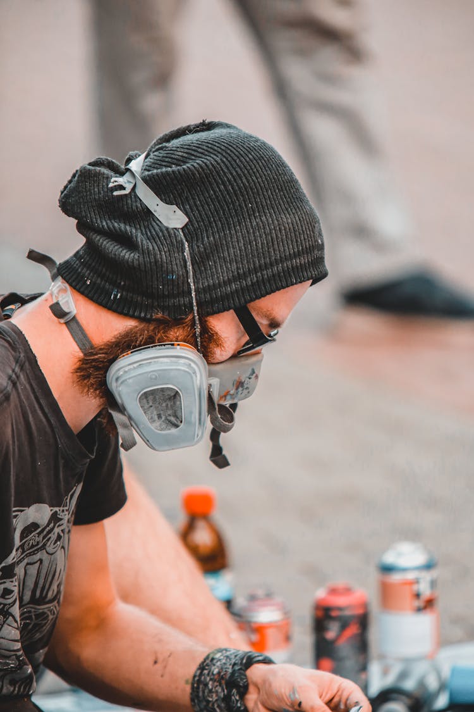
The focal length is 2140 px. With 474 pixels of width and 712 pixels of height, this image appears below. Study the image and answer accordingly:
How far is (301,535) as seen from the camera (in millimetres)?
8859

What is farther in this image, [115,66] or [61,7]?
[61,7]

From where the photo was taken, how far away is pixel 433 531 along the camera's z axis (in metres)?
8.75

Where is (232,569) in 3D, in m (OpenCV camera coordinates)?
(-0.02, 0.81, 8.11)

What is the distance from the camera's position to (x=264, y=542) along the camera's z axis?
8.70 m

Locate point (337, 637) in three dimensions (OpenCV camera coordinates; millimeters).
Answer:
(240, 674, 5133)

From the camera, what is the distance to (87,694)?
17.4ft

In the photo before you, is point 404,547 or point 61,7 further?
point 61,7

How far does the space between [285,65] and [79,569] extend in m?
8.12

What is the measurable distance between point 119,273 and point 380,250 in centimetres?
924

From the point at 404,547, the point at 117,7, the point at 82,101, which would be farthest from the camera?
the point at 82,101

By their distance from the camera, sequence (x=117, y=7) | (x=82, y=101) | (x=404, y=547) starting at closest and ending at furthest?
(x=404, y=547) < (x=117, y=7) < (x=82, y=101)

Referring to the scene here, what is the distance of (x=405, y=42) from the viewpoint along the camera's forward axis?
90.4 feet

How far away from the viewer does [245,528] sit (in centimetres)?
897

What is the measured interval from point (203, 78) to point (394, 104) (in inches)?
87.0

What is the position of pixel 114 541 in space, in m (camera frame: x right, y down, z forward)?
(-0.29, 0.44, 5.11)

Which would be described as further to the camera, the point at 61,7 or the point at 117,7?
the point at 61,7

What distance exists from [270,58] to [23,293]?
8318mm

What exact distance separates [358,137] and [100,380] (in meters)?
9.24

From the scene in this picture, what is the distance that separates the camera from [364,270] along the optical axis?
504 inches

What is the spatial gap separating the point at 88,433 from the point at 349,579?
4181mm

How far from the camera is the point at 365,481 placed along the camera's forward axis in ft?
32.4

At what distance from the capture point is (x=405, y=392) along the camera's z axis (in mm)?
11664
